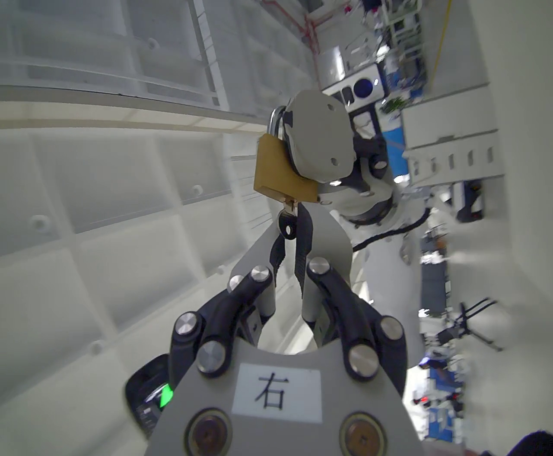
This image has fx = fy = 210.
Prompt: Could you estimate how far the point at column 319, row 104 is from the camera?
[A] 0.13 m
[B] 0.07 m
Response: [A] 0.13 m

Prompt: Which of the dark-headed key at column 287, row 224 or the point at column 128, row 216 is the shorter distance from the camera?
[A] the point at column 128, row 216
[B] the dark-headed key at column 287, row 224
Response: [B] the dark-headed key at column 287, row 224

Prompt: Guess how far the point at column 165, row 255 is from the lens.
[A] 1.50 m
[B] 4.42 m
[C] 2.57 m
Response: [C] 2.57 m

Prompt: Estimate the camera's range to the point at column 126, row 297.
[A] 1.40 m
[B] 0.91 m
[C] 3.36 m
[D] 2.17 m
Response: [D] 2.17 m

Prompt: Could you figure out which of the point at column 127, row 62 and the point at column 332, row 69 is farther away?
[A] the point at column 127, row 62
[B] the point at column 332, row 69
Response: [B] the point at column 332, row 69

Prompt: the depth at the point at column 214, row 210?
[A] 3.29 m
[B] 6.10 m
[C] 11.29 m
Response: [A] 3.29 m

